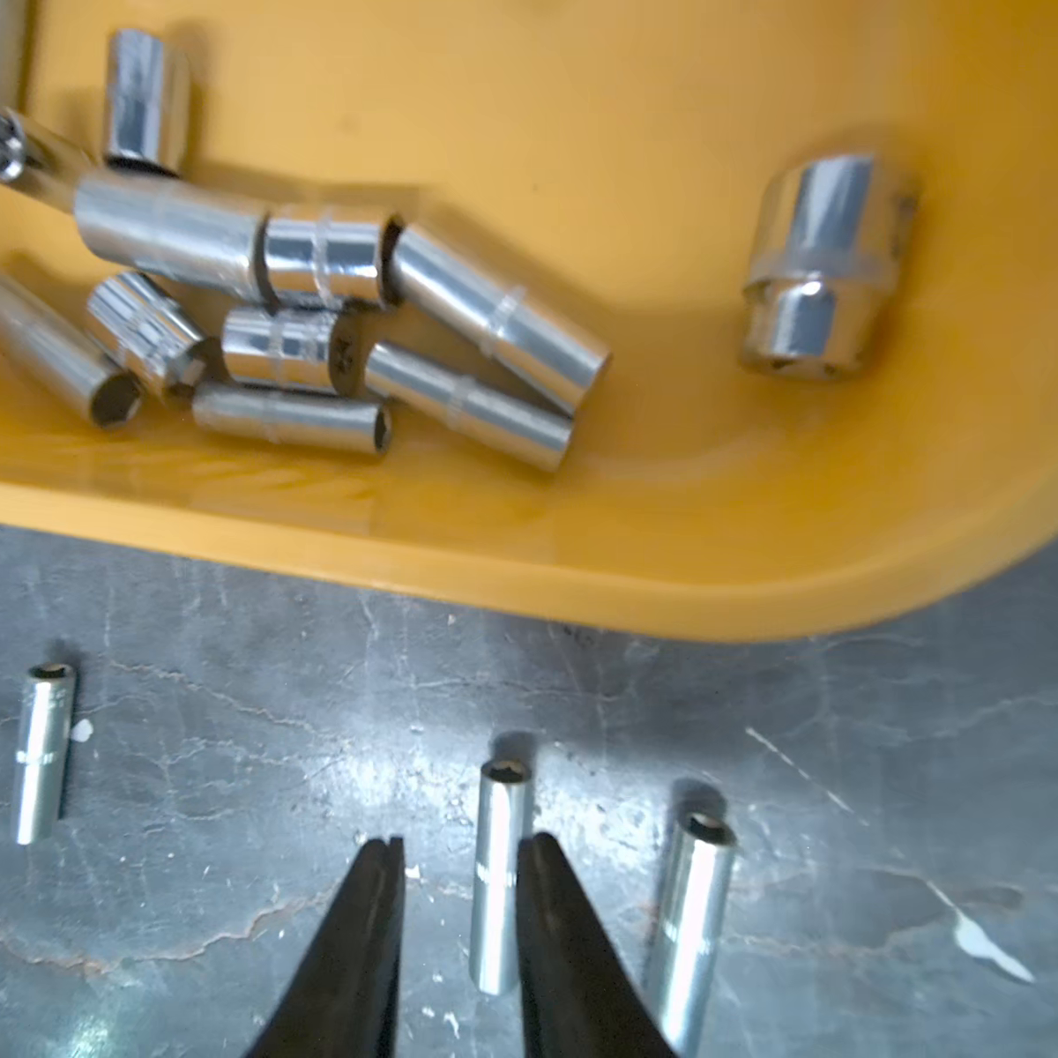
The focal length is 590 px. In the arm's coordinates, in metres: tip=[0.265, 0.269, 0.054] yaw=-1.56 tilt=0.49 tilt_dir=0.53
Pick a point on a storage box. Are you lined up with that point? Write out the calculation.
Storage box: pixel (451, 560)
Where the gripper would land: (506, 760)
Offset right in the picture ≈ 0.005 m (measured parallel to the ground, though from here the point appears left of the landing spot)
Offset up in the picture ≈ 0.048 m
Picture right, in the arm's axes = (cos(yaw), sin(yaw)) = (cos(-1.56), sin(-1.56)) = (0.011, -1.000)
Picture up, in the arm's axes = (-sin(yaw), cos(yaw)) = (1.000, 0.011)
Move = offset right × picture right + offset up × picture up = 0.005 × (0.011, -1.000) + 0.048 × (1.000, 0.011) = (0.048, -0.004) m
Target = tip + move = (0.265, 0.269) + (0.048, -0.004) = (0.313, 0.265) m
Length of the move = √(0.048² + (-0.004)²) = 0.048 m
Lined up (within 0.02 m)? 0.048 ≥ 0.02, so no
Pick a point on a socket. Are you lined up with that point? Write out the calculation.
Socket: pixel (498, 823)
Where the gripper would land: (506, 760)
Offset right in the picture ≈ -0.001 m
Offset up in the picture ≈ -0.011 m
Picture right, in the arm's axes = (cos(yaw), sin(yaw)) = (cos(-1.56), sin(-1.56)) = (0.011, -1.000)
Picture up, in the arm's axes = (-sin(yaw), cos(yaw)) = (1.000, 0.011)
Move = offset right × picture right + offset up × picture up = -0.001 × (0.011, -1.000) + (-0.011) × (1.000, 0.011) = (-0.011, 0.001) m
Target = tip + move = (0.265, 0.269) + (-0.011, 0.001) = (0.254, 0.270) m
Length of the move = √((-0.011)² + 0.001²) = 0.011 m
Lined up (within 0.02 m)? 0.011 < 0.02, so yes
